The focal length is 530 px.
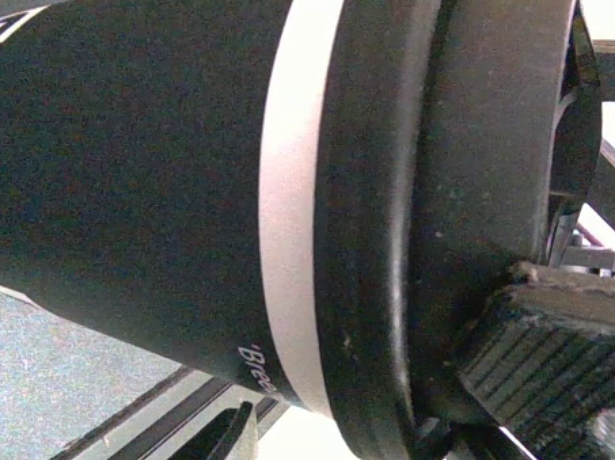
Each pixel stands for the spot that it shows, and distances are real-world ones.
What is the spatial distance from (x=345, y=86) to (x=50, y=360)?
0.413ft

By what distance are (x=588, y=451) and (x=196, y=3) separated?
70 millimetres

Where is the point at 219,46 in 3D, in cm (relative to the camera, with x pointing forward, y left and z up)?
(6.4, 1.0, 2.1)

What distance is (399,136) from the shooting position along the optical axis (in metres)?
0.052

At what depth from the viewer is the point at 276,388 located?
7.1cm

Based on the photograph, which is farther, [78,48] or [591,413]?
[78,48]

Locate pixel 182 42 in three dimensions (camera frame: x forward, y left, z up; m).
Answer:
(0.067, 0.015, 0.023)

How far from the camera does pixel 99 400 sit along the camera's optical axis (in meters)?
0.161

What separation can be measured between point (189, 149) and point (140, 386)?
13.4 cm

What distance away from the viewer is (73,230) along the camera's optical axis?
7.6 cm

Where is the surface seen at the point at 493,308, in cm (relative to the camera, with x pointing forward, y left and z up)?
(5.1, -1.8, -0.8)

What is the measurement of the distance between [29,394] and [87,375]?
0.018 meters

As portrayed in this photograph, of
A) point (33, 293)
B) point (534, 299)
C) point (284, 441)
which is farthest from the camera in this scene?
point (284, 441)

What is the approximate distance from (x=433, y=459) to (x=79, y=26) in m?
0.081

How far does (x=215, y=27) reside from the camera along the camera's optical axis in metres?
0.065

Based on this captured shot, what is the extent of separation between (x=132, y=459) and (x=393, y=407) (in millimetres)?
147

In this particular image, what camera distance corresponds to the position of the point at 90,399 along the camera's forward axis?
0.158 metres

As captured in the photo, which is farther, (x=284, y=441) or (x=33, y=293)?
(x=284, y=441)

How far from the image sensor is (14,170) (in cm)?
8.1

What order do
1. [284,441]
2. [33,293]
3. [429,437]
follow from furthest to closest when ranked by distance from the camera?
[284,441], [33,293], [429,437]

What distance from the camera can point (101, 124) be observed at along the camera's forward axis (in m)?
0.071

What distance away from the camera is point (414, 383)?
6.0 centimetres

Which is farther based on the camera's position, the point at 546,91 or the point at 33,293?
the point at 33,293
